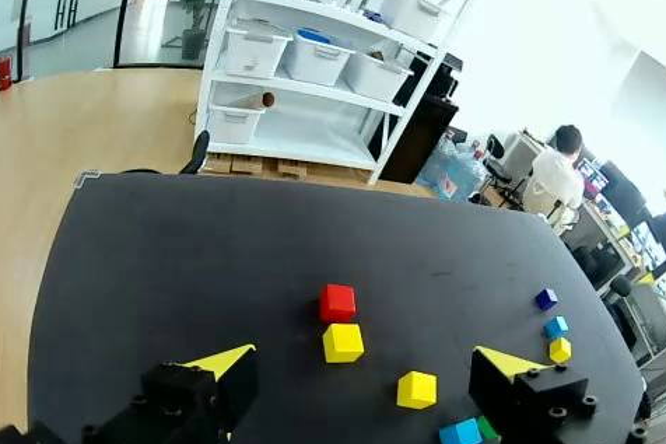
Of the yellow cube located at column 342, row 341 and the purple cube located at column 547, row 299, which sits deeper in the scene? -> The purple cube
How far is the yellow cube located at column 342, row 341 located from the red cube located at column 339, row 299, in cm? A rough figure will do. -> 5 cm
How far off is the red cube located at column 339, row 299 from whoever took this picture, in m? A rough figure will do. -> 0.30 m
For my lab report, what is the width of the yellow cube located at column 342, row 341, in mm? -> 37 mm
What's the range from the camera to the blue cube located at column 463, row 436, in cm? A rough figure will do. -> 24 cm
